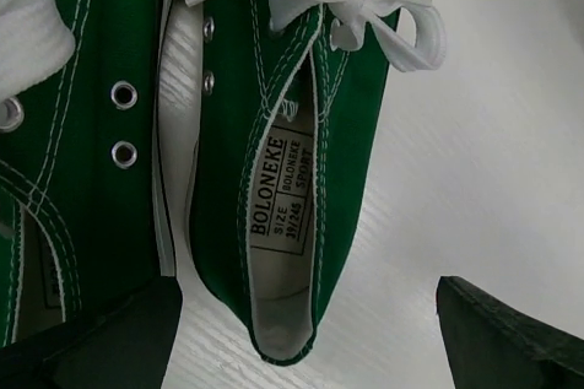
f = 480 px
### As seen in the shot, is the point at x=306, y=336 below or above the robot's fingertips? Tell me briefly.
The point at x=306, y=336 appears below the robot's fingertips in the shot.

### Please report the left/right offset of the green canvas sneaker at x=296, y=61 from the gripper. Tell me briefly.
About 2 mm to the left, I think.

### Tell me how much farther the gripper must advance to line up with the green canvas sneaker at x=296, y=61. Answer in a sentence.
That'd be 31 mm.

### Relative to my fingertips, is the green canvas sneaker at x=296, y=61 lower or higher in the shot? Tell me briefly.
The green canvas sneaker at x=296, y=61 is higher in the shot.

